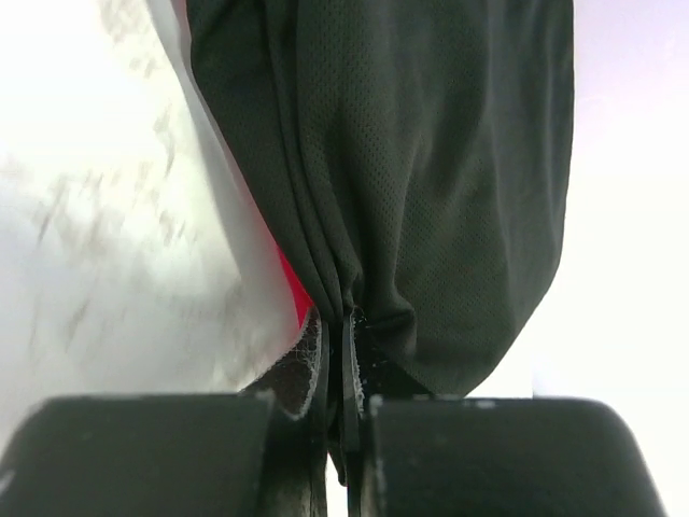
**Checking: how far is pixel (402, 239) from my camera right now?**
Pixel (402, 239) appears at a camera distance of 0.164 meters.

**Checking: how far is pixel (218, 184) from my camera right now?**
Pixel (218, 184) appears at a camera distance of 0.127 meters.

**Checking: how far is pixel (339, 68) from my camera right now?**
Pixel (339, 68) appears at a camera distance of 0.118 meters.

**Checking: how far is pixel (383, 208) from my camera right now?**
Pixel (383, 208) appears at a camera distance of 0.133 meters.

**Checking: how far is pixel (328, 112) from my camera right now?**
Pixel (328, 112) appears at a camera distance of 0.121 meters.

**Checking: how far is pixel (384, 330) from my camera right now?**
Pixel (384, 330) appears at a camera distance of 0.160 meters.

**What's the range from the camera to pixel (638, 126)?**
In this image, the depth of pixel (638, 126) is roughly 0.307 meters.

